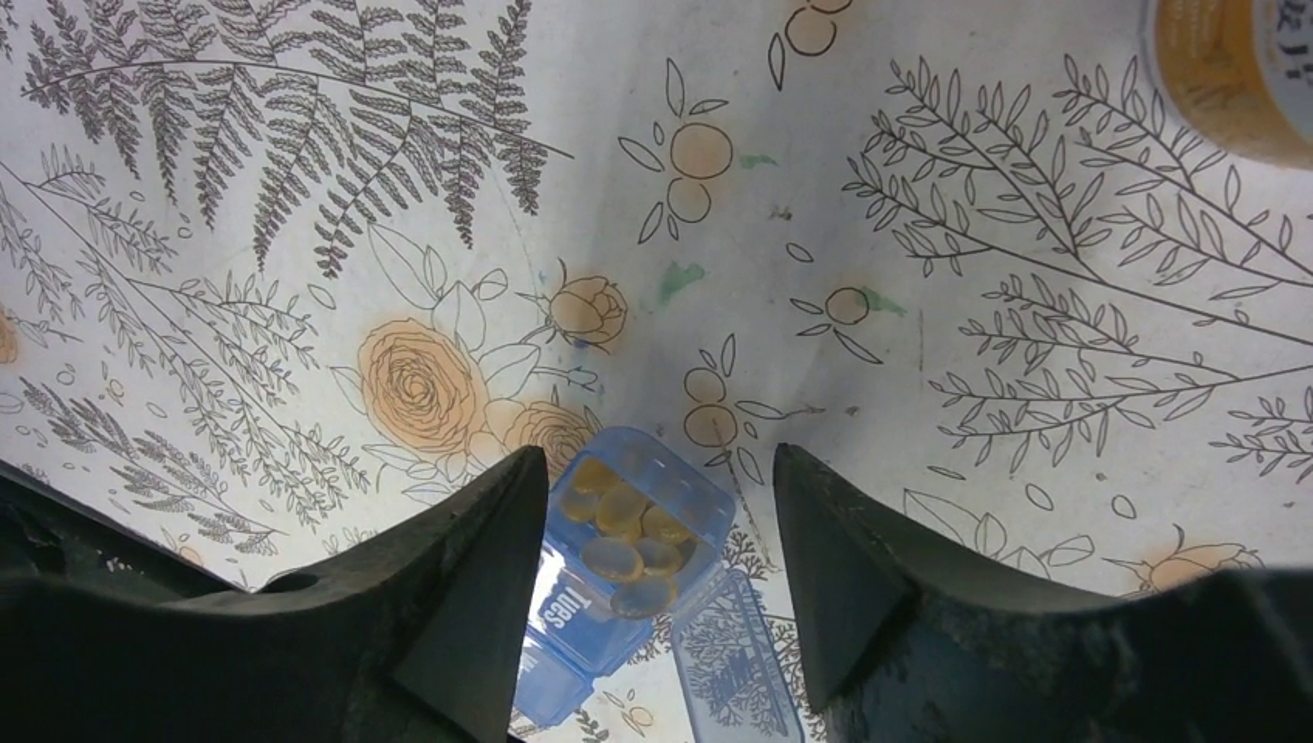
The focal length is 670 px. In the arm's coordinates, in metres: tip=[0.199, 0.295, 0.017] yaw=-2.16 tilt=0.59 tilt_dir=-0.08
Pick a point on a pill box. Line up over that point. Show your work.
Pill box: pixel (640, 514)
Spot straight below the gripper: (659, 461)
Offset right in the image ≈ -0.002 m
Offset up in the image ≈ -0.008 m
Image right, in the arm's axes = (cos(yaw), sin(yaw)) = (cos(-2.16), sin(-2.16)) = (-0.556, -0.831)
Image up, in the arm's axes = (-sin(yaw), cos(yaw)) = (0.831, -0.556)
Move = offset right * image right + offset up * image up = -0.002 * (-0.556, -0.831) + (-0.008) * (0.831, -0.556) = (-0.006, 0.006) m
New position = tip + move = (0.199, 0.295) + (-0.006, 0.006) = (0.193, 0.301) m
Distance to move = sqrt((-0.006)^2 + 0.006^2) = 0.008 m
Already lined up (within 0.02 m)? 0.008 < 0.02, so yes
